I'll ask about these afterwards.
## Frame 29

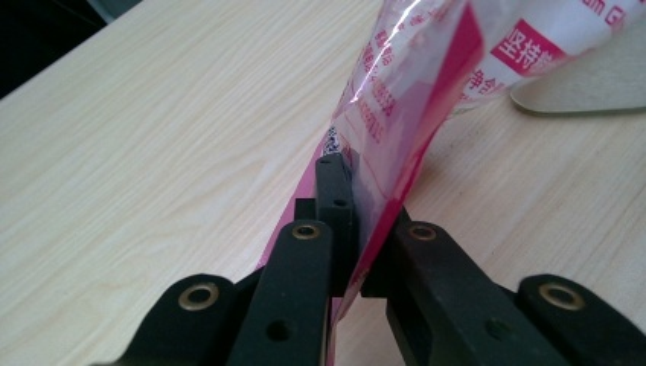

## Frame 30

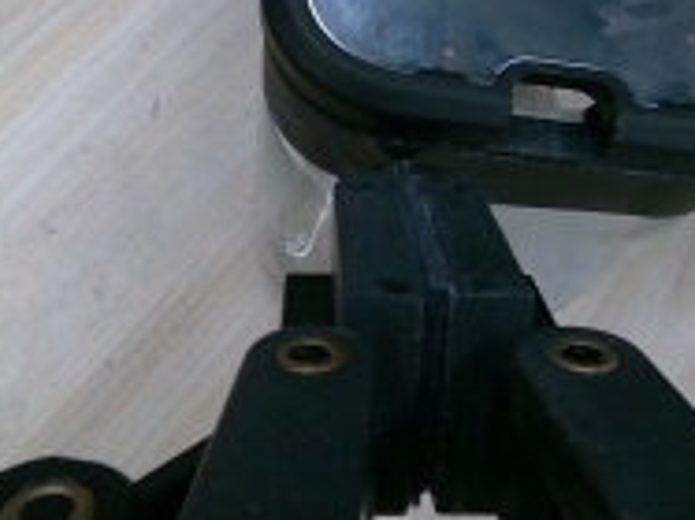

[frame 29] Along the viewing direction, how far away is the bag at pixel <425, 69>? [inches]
Roughly 2.5in.
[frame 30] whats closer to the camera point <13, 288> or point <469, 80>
It's point <469, 80>.
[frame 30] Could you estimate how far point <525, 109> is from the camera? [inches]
It's 4.0in away.
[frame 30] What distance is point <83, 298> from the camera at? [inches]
6.7in from the camera.
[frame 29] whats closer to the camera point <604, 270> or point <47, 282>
Point <604, 270> is the nearer one.
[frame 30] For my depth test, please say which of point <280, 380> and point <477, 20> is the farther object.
That would be point <477, 20>.
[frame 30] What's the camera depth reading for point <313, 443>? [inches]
2.4in from the camera.
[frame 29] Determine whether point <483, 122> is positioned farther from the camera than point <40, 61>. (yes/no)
no
